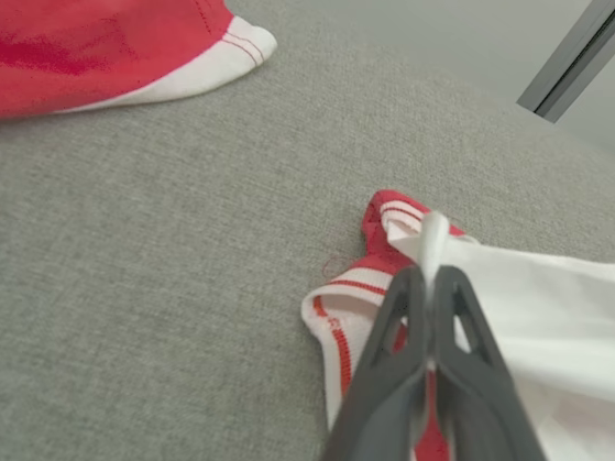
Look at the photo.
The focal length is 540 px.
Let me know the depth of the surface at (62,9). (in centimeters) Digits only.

19.2

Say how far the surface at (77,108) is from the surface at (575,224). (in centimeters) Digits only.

22.1

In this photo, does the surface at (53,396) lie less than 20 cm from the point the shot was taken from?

yes

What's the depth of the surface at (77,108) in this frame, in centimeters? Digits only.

19.0

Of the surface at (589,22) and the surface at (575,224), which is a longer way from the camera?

surface at (589,22)

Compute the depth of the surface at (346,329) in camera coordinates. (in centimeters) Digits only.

16.2

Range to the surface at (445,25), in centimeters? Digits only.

61.9

